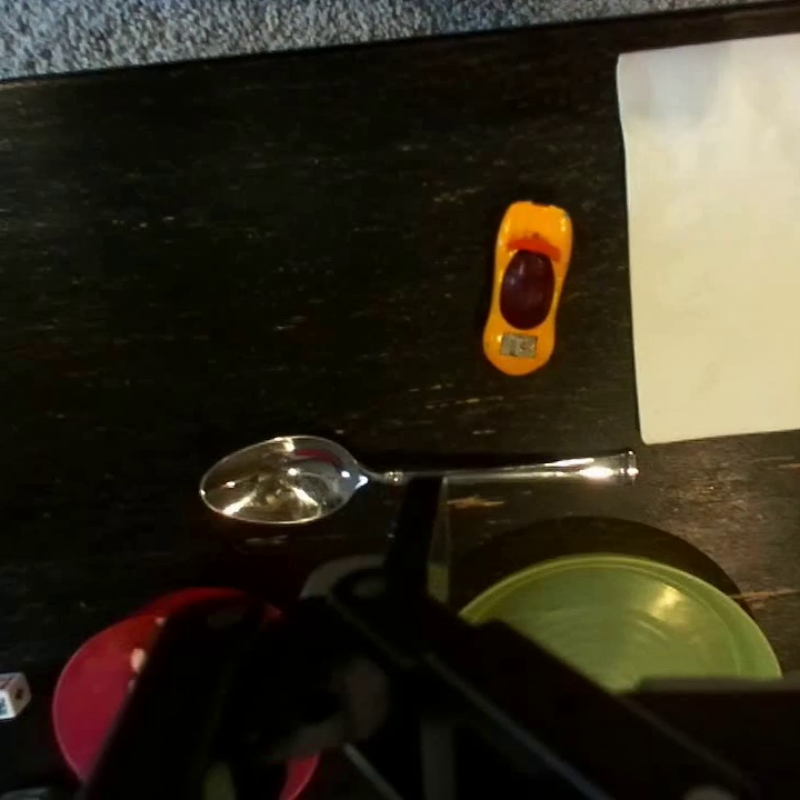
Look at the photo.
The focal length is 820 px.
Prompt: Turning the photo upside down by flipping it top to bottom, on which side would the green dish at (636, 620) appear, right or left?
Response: Right.

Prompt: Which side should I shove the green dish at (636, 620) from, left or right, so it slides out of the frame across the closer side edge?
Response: Left.

